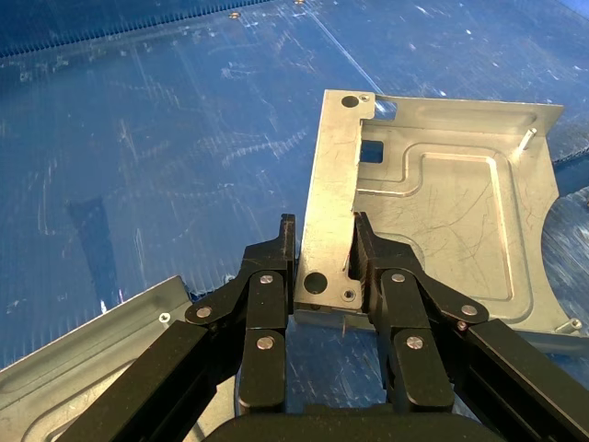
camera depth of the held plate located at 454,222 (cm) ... 18.6
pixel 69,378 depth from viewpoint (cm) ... 13.7
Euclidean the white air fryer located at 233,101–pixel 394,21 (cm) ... no white air fryer visible
